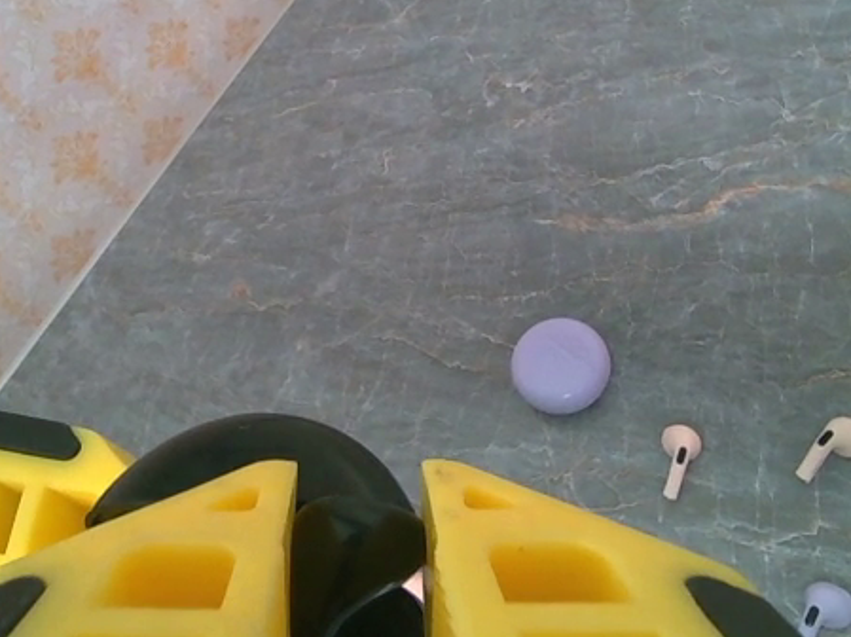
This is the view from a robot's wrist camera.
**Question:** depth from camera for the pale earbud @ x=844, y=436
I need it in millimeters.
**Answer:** 300

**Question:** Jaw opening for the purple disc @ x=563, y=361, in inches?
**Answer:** 1.9

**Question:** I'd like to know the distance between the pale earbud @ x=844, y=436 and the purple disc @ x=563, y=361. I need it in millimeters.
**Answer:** 119

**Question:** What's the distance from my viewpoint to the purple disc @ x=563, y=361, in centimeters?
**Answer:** 36.6

